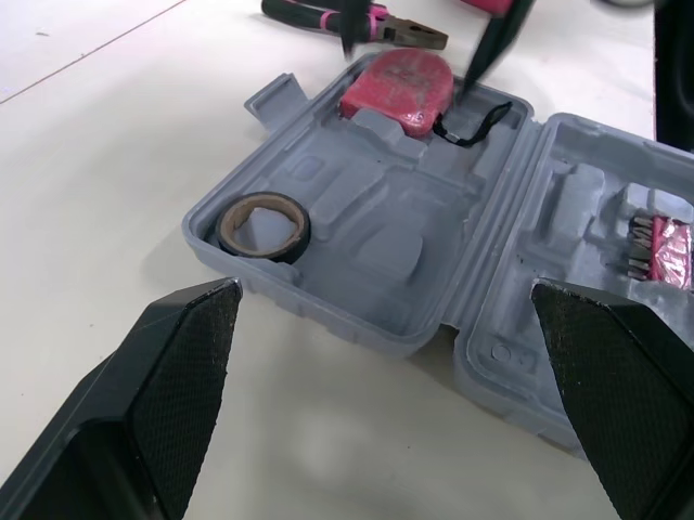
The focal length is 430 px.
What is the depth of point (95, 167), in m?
0.244
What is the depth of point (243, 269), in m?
0.177
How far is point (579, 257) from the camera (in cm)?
20.9
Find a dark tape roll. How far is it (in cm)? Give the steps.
Pixel: (232, 217)
Endpoints: (218, 218), (309, 232)
Span in pixels = √((309 - 218)² + (232 - 218)²) = 92 px
Real span ≈ 4.3 cm
Depth = focal length × real span / span in pixels = 430 × 4.3 / 92 = 20.1 cm
